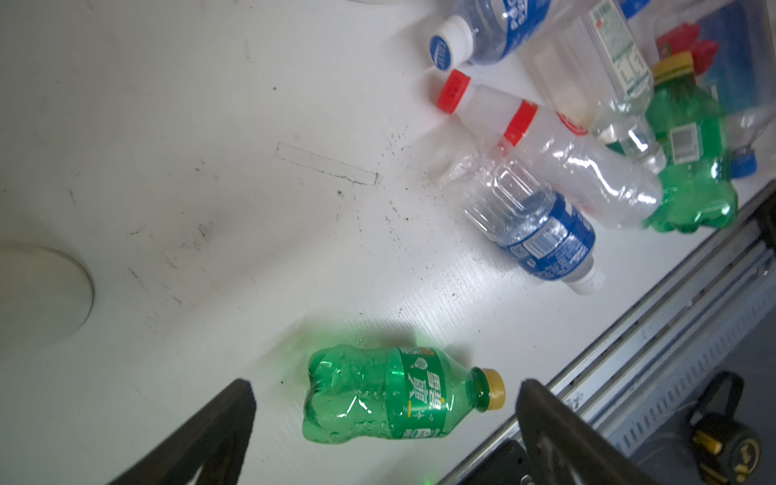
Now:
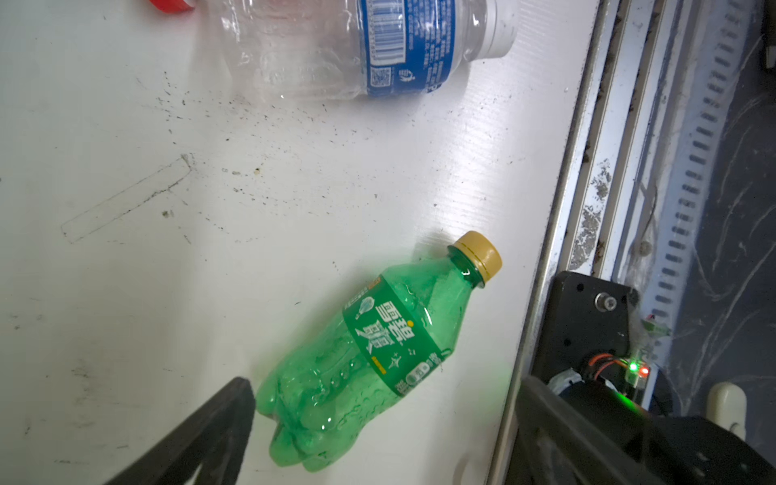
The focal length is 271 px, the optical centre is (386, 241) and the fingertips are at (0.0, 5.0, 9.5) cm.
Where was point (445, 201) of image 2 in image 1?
[486, 334]
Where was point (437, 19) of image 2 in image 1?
[570, 259]
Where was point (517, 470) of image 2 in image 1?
out of view
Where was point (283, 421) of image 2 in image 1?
[321, 388]
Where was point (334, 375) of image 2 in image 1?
[374, 389]
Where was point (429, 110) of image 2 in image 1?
[516, 277]
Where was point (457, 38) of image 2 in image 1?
[570, 273]
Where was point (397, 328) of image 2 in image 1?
[434, 396]
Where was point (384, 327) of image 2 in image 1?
[426, 388]
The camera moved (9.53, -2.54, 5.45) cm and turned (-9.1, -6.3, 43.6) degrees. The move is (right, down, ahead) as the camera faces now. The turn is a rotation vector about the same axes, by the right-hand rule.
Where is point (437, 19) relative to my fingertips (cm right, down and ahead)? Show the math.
Same point in image 1: (570, 259)
Lens distortion: small
Corrected for the turn = (570, 259) rotated by (9.1, 6.3, -43.6) degrees = (563, 58)
Parallax in x = 563 - 437 = 126 px
Pixels from centre = 563 - 386 = 177 px
Depth = (focal length · move right - pixels from centre · move ahead) / parallax = (271 · 9.53 - 177 · 5.45) / 126 = (2582.63 - 964.65) / 126 = 1617.98 / 126 = 12.8 cm
Right of the camera ≈ 2.4 cm
Down from the camera ≈ -9.8 cm
From the fingertips = (right, down, depth) - fingertips = (2.4, -9.8, 12.8) - (0.0, 5.0, 9.5) = (2.4, -14.8, 3.3) cm
Is that point where the fingertips would close? no
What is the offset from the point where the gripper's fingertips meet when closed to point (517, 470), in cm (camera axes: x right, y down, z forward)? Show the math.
Same point in image 1: out of view, so can't triangulate
Depth by eye ≈ 20.9 cm
Right of the camera ≈ 10.1 cm
Down from the camera ≈ 16.6 cm
From the fingertips = (right, down, depth) - fingertips = (10.1, 16.6, 20.9) - (0.0, 5.0, 9.5) = (10.1, 11.6, 11.4) cm
Is that point where the fingertips would close? no
